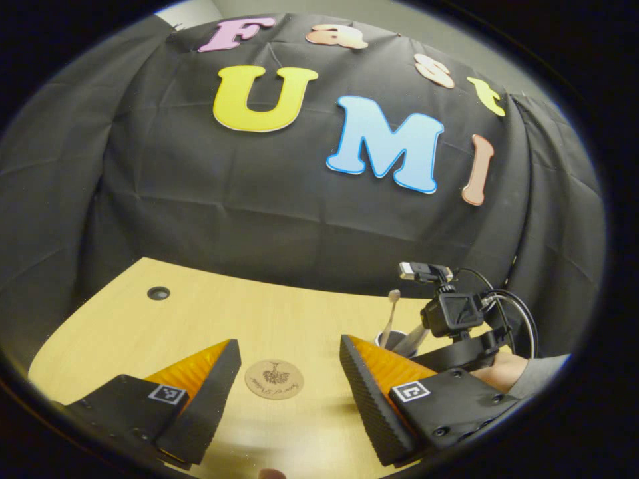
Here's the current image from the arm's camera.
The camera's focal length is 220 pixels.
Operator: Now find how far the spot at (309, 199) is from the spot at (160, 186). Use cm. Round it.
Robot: 53cm
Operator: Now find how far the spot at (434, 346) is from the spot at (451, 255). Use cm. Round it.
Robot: 43cm
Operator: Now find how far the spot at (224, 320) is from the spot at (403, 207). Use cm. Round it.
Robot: 70cm
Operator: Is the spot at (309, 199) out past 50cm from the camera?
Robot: Yes.
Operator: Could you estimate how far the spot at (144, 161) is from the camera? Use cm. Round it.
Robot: Somewhere near 52cm.
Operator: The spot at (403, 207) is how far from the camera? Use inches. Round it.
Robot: Approximately 29in.
